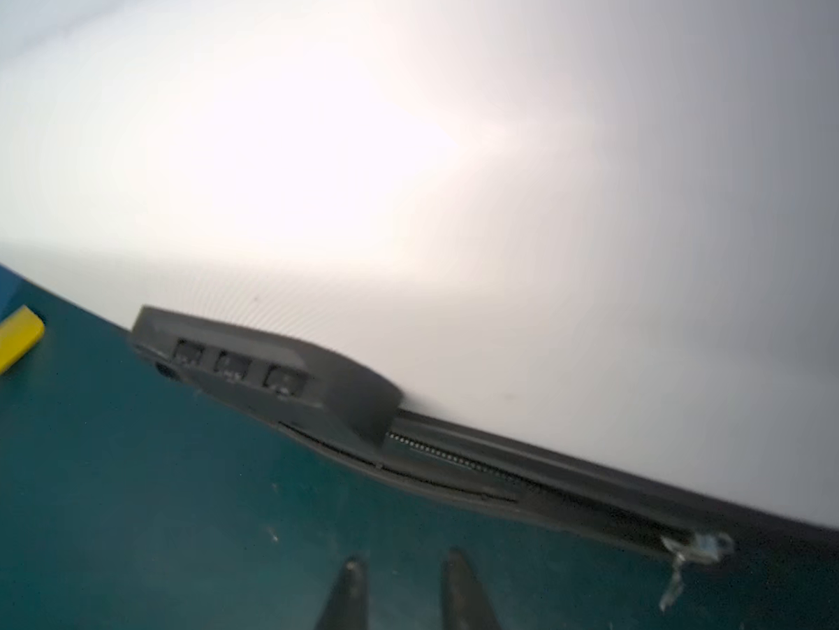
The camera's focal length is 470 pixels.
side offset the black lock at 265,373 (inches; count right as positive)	-1.0
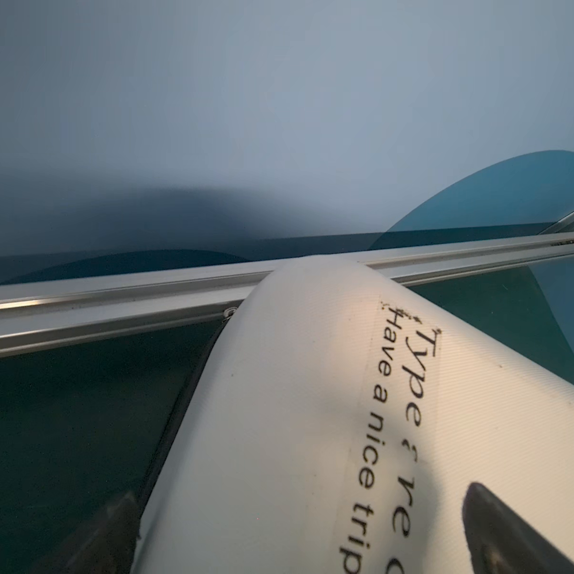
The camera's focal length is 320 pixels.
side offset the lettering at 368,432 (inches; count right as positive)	0.9
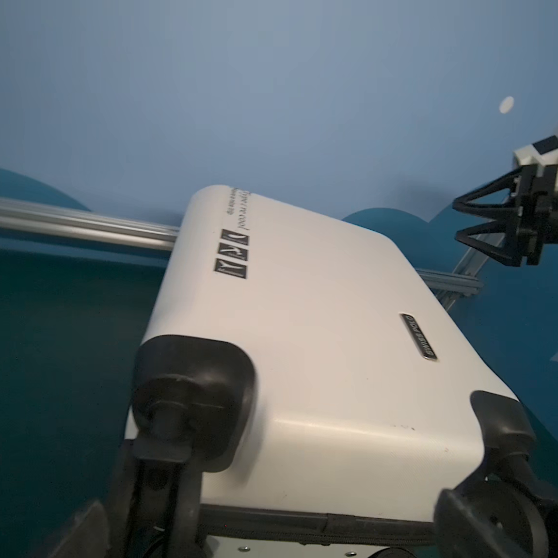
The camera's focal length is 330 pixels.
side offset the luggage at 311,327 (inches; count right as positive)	1.3
